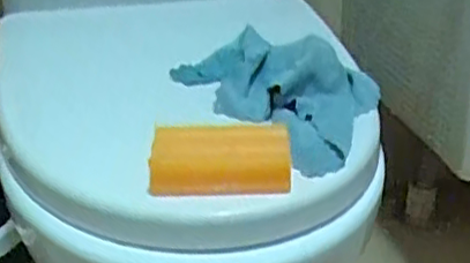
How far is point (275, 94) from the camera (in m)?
0.66
